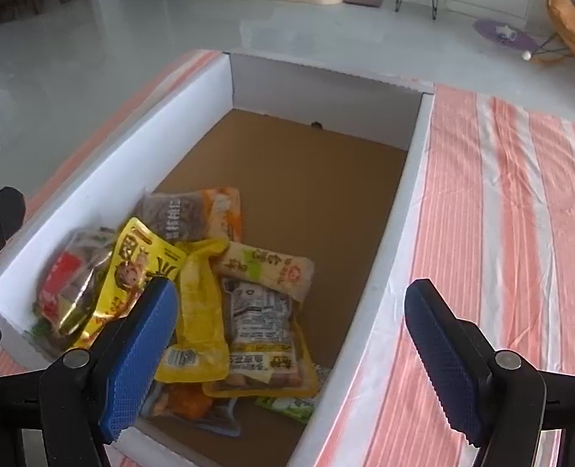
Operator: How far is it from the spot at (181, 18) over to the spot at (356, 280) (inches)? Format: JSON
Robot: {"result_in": 102.2}
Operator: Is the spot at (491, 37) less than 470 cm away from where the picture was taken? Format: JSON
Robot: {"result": true}
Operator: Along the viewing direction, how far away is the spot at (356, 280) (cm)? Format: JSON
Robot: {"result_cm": 38.2}
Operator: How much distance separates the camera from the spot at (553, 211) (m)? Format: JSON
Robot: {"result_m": 0.435}
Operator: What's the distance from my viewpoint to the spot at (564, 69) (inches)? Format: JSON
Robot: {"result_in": 68.5}
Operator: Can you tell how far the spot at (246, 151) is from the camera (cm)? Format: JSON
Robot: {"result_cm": 51.1}
